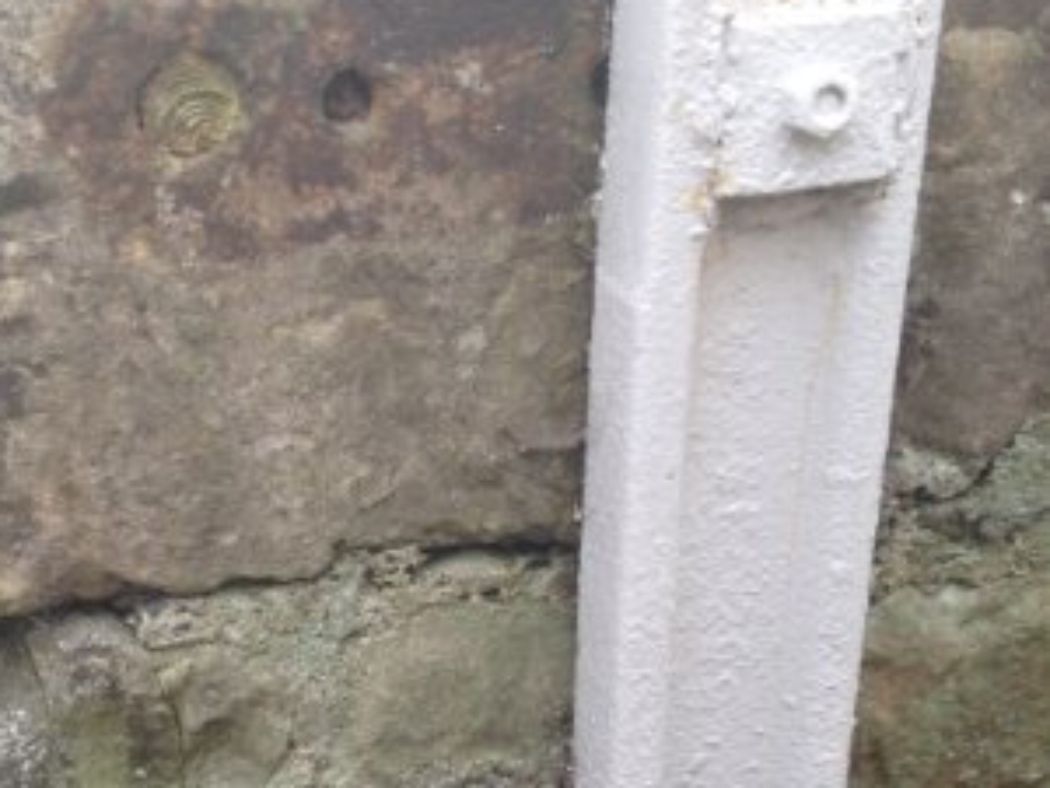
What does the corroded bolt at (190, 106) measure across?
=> 3.9 cm.
